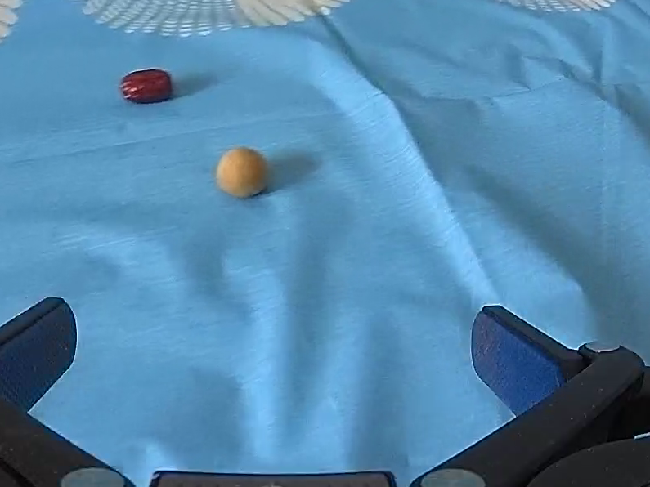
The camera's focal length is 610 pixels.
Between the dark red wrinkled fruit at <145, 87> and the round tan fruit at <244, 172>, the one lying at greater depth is the dark red wrinkled fruit.
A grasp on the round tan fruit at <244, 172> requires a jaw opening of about 2.7 centimeters.
